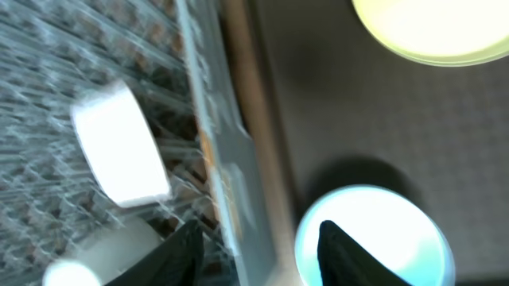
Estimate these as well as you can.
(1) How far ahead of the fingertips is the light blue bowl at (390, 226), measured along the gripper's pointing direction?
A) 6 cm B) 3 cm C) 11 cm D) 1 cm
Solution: C
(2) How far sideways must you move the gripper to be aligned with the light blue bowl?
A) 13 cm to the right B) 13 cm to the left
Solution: A
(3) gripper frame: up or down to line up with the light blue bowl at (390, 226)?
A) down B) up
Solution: A
